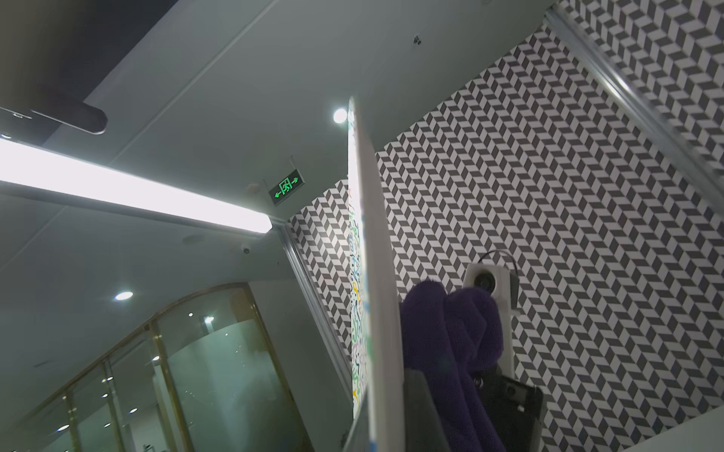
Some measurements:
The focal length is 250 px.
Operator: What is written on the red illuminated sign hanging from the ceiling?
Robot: The sign is green, not red, and shows a figure and arrows.
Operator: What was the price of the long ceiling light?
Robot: The photo cannot show its price.
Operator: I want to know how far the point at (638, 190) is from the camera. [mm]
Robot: 580 mm.
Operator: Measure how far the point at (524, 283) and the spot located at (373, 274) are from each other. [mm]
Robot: 677 mm.
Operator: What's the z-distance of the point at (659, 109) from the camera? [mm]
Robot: 560 mm.
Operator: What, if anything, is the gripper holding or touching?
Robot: It cannot be clearly determined from this view whether the gripper is holding or touching anything.
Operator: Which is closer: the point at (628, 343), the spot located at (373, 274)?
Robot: The spot located at (373, 274).
